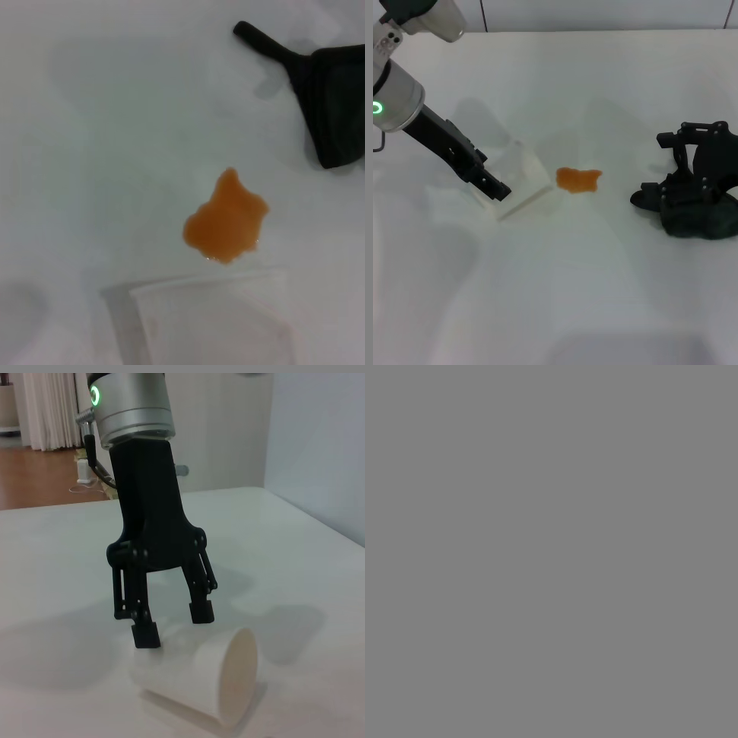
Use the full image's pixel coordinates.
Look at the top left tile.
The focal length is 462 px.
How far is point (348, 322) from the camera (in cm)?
26.8
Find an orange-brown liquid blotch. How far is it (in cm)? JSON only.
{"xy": [226, 219], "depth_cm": 28.1}
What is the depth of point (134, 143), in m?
0.290
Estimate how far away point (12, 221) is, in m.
0.254
